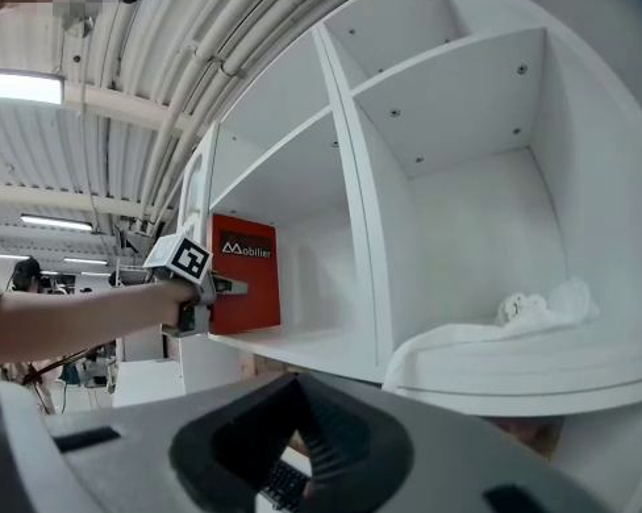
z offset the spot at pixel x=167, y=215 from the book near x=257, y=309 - 1.907 meters
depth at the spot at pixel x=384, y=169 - 0.242 meters
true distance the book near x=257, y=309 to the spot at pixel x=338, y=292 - 0.198 meters
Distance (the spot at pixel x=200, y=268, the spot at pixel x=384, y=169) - 0.308 meters
